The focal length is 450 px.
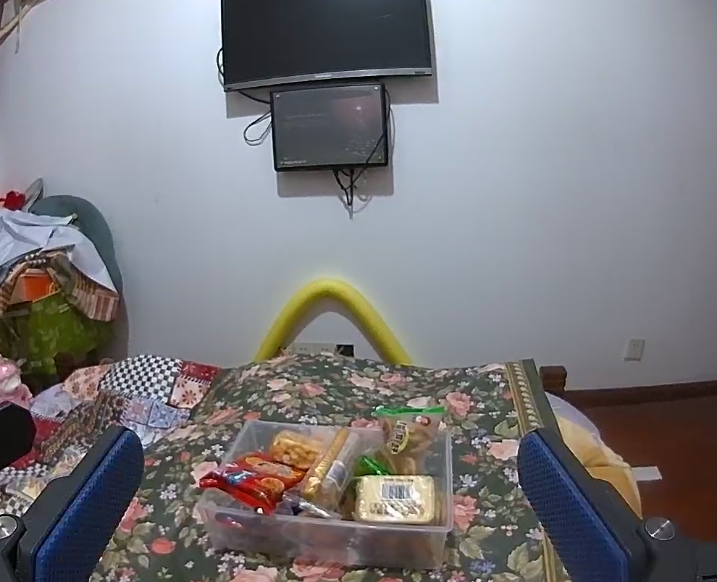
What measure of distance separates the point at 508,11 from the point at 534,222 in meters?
0.79

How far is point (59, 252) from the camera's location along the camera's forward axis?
1404 millimetres

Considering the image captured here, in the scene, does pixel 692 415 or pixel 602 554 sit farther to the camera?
pixel 692 415

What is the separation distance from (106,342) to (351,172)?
1.24m

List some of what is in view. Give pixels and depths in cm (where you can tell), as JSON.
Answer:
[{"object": "box", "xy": [327, 536], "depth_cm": 38.4}, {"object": "long gold-wrapped stick pack", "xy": [331, 465], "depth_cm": 42.3}, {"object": "green-topped clear bag", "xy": [408, 427]}]

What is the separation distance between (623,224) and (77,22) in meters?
2.45

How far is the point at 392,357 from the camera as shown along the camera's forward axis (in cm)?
168.8

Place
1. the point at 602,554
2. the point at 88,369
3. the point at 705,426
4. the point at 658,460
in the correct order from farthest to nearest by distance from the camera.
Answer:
the point at 705,426 > the point at 658,460 > the point at 88,369 > the point at 602,554

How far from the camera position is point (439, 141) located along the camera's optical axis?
1.48m

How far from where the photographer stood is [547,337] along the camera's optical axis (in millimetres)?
1642

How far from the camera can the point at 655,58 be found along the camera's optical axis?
4.198 ft

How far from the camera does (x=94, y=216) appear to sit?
1.61 metres

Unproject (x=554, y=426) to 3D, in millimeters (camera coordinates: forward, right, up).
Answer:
(612, 300, -202)

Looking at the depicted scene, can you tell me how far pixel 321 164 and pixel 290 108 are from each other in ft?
0.74

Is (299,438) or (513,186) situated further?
(513,186)

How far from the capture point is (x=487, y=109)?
1431 mm

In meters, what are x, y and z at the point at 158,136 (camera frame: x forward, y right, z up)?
(1.565, -0.777, 0.618)

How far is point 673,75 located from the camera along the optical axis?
1286 millimetres
